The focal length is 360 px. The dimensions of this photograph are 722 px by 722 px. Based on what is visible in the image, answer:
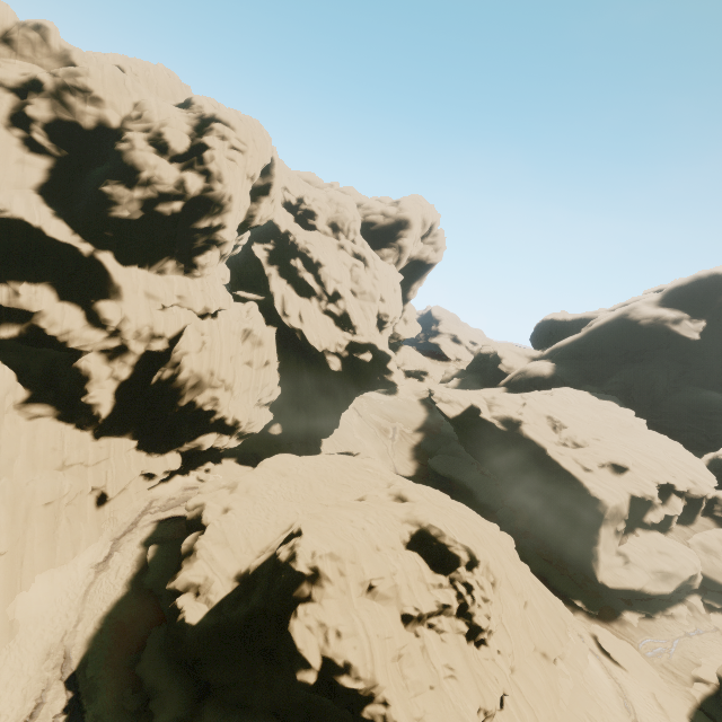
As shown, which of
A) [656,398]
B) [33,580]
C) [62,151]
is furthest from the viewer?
[656,398]

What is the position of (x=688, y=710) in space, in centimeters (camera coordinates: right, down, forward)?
(2528, 2693, 2784)

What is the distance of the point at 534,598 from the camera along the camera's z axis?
26953 mm

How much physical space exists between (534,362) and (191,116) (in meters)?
74.6

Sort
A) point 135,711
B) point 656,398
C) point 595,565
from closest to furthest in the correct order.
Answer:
1. point 135,711
2. point 595,565
3. point 656,398

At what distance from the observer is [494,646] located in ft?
65.8

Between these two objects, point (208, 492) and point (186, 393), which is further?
point (186, 393)

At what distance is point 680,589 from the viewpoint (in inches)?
1478

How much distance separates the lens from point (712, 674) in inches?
1176

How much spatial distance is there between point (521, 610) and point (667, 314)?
68.7m

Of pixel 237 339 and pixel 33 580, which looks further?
pixel 237 339

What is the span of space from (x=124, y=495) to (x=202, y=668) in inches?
765

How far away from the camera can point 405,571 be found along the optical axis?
18.9 m

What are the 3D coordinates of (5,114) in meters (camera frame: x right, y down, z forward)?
(-30.69, -21.25, 31.12)

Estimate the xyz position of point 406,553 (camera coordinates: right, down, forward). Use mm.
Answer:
(2525, 10631, 19953)

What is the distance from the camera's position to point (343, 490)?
98.0 feet

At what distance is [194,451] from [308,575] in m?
25.9

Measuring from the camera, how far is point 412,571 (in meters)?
19.1

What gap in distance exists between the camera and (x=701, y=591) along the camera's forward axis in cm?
3778

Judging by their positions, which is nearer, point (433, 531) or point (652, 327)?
point (433, 531)

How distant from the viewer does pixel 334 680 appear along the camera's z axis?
1506 cm

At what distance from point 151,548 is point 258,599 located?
14.8 metres

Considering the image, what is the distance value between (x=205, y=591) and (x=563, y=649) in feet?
88.0
